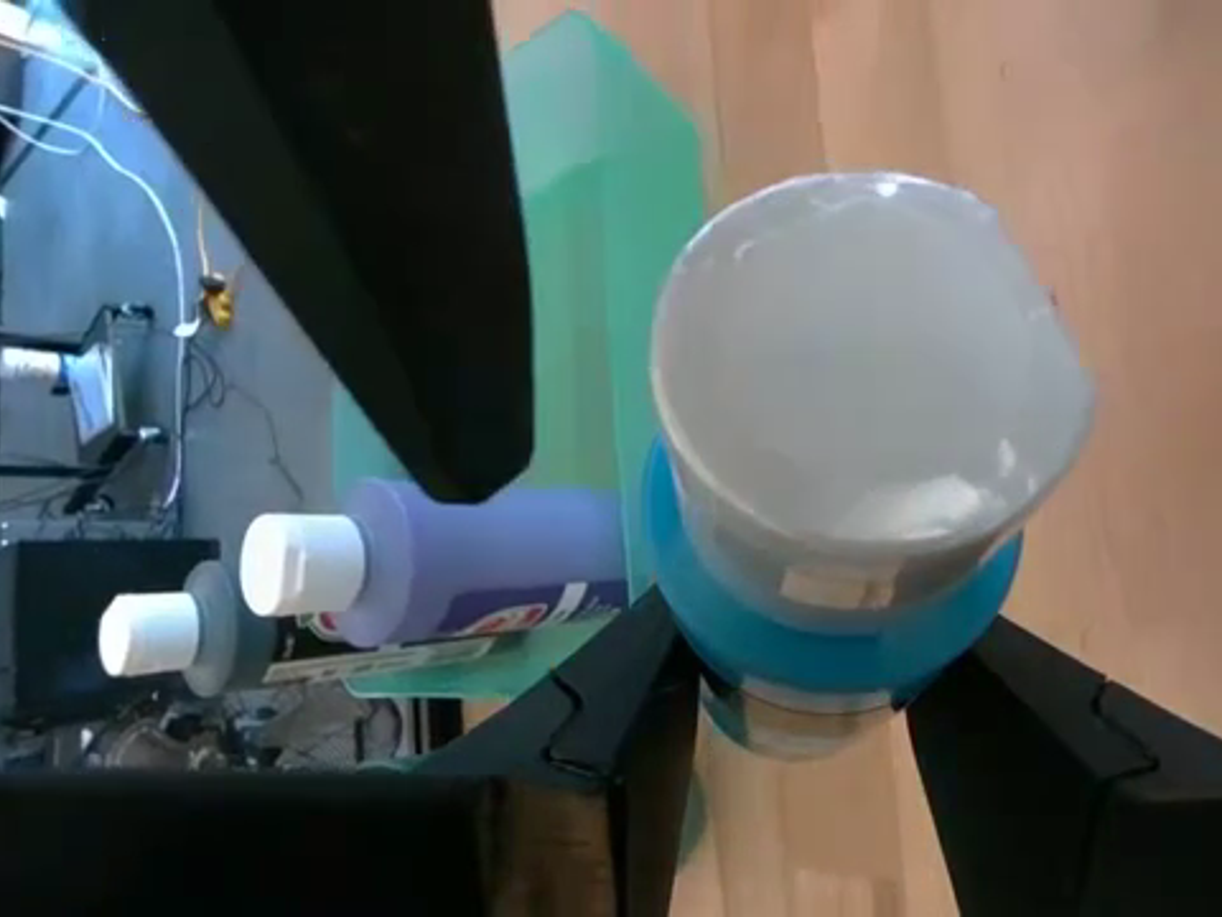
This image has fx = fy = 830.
In the camera's frame, what displacement brings the white cap seen at (301, 564) to where the purple bottle seen at (421, 569) is? Give left/right, up/down and forward/back. Give it in inches. A rough figure will do. right by 1in / down by 0in / forward by 1in
The gripper's maximum opening is 3in. Is the white cap seen at (301, 564) too wide to go between the fingers? no
